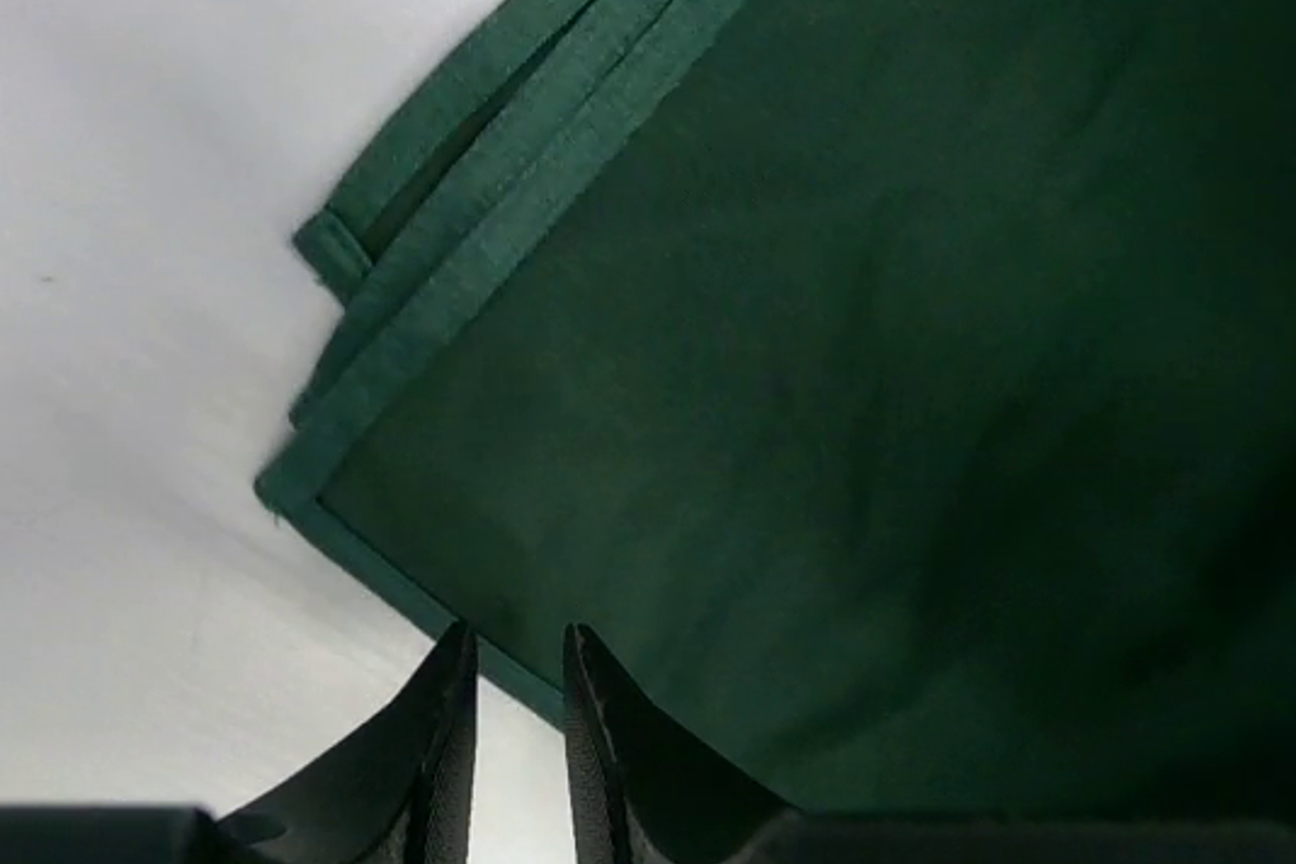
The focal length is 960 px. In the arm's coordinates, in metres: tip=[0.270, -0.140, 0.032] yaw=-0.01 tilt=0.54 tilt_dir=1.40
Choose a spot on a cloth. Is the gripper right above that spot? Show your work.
Cloth: pixel (823, 333)
Spot straight below the gripper: (507, 599)
Error right in the image ≈ 0.055 m
Error up in the image ≈ 0.045 m
Image right, in the arm's axes = (cos(yaw), sin(yaw)) = (cos(-0.01), sin(-0.01)) = (1.000, -0.010)
Image up, in the arm's axes = (-sin(yaw), cos(yaw)) = (0.010, 1.000)
Move = error right × image right + error up × image up = 0.055 × (1.000, -0.010) + 0.045 × (0.010, 1.000) = (0.055, 0.044) m
Goal = tip + move = (0.270, -0.140) + (0.055, 0.044) = (0.325, -0.096) m
Distance to move = √(0.055² + 0.044²) = 0.070 m
Lined up (within 0.02 m)? 0.070 ≥ 0.02, so no
